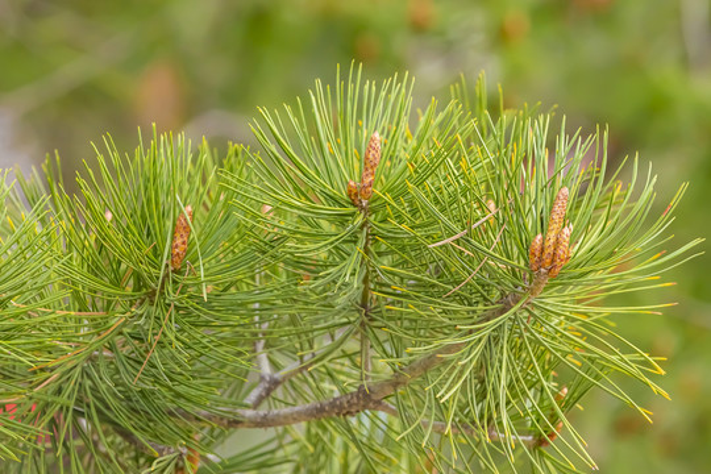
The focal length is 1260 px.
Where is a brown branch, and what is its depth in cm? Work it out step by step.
Location: (346, 399)
Edge pixels: (186, 418), (533, 296)
Span in pixels = sqrt((533 - 186)^2 + (418 - 296)^2) = 368 px
Physical span: about 11.5 cm
Distance = focal length * physical span / span in pixels = 1260 * 11.5 / 368 = 39.4 cm
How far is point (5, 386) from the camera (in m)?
0.37
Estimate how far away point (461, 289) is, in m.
0.38
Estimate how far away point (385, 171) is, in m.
0.40
